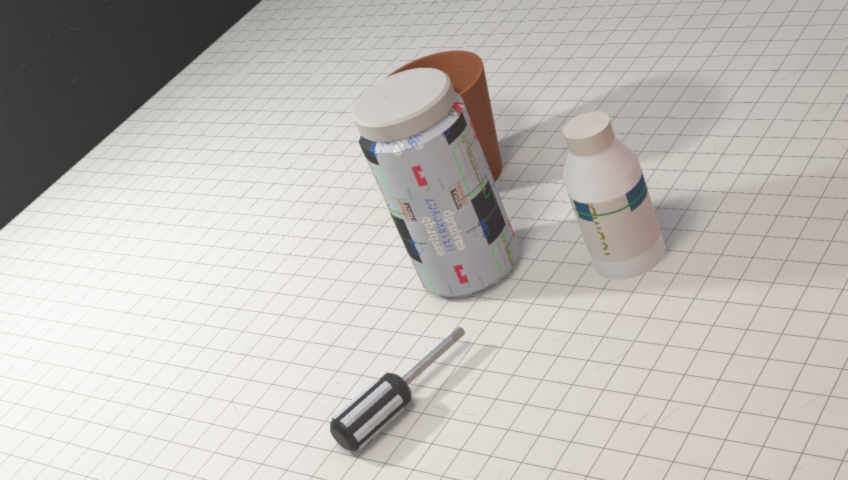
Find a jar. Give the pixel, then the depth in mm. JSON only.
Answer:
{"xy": [436, 182], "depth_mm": 849}

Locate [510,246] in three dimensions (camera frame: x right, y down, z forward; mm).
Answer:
(59, 4, 903)

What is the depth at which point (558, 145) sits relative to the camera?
1.024 metres

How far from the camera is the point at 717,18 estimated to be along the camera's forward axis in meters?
1.098

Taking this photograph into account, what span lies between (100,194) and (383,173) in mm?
473

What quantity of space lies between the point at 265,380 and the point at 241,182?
0.294 metres

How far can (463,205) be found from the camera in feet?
2.833

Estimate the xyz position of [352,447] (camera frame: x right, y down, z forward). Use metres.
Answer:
(-0.044, 0.126, 0.807)

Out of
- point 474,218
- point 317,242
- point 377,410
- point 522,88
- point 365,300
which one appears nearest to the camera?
point 377,410

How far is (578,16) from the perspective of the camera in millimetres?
1190

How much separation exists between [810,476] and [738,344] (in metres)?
0.115

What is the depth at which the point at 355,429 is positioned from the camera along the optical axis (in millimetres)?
804

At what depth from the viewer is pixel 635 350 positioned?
0.802 m

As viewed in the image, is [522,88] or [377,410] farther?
[522,88]

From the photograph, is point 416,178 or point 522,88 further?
point 522,88

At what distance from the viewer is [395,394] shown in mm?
818

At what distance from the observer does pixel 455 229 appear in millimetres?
870

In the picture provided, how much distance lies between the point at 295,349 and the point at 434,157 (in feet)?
0.600
